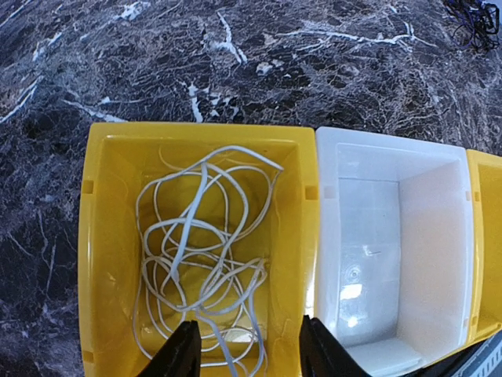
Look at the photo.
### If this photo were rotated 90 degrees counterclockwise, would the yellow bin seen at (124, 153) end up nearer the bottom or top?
Bottom

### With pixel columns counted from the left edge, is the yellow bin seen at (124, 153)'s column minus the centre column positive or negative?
Negative

